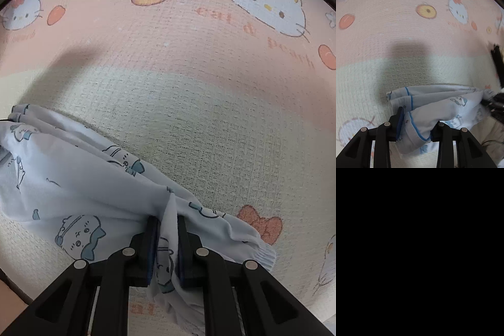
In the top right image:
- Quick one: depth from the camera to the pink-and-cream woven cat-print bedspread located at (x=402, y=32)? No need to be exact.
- 17 centimeters or so.
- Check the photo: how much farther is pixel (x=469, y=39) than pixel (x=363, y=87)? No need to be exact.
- It's 12 centimeters farther away.
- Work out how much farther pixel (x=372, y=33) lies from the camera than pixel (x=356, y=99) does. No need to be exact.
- Pixel (x=372, y=33) is 4 centimeters farther back.
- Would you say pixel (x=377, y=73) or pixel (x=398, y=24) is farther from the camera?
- It would be pixel (x=398, y=24).
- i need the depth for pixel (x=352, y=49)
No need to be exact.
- Pixel (x=352, y=49) sits about 13 centimeters away.
